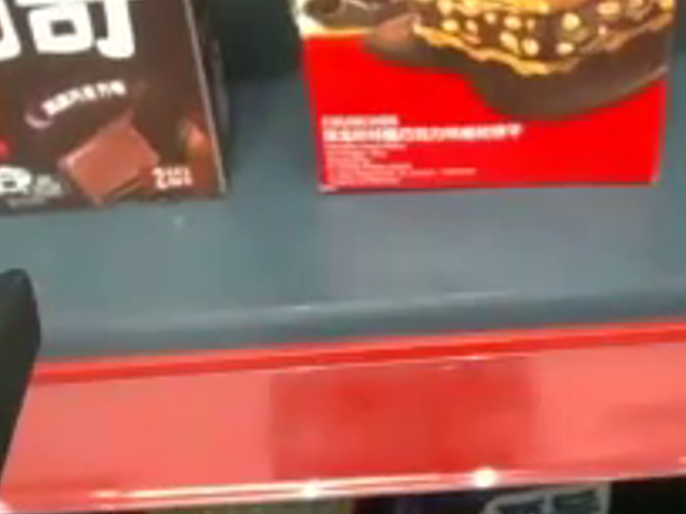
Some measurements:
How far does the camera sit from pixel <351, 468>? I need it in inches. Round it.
Around 11 inches
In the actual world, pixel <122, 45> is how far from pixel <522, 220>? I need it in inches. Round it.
Around 5 inches
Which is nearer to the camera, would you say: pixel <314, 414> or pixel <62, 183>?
Pixel <314, 414>
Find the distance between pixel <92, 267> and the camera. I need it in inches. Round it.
Around 12 inches
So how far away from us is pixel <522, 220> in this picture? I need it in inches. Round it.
Around 12 inches
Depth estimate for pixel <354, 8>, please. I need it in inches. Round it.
Around 12 inches
